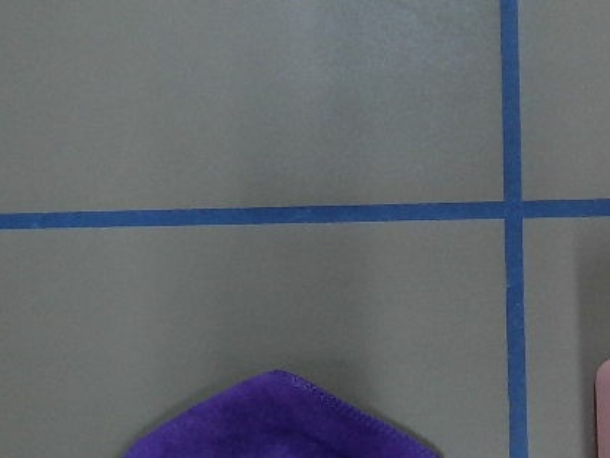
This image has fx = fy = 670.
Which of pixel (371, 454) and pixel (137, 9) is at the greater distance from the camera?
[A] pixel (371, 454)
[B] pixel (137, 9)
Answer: B
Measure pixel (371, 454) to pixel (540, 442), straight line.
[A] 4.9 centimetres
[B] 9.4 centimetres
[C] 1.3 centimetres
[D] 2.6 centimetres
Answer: B
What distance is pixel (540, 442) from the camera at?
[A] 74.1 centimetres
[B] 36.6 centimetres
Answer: B
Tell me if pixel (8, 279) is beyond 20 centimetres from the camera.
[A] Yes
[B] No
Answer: A
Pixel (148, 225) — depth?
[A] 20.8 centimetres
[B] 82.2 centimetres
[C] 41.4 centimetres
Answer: C
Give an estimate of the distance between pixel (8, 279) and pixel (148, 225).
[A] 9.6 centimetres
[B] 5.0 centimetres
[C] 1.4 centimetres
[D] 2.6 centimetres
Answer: A
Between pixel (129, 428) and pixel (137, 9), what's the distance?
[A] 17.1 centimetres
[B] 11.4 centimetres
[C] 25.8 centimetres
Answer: C
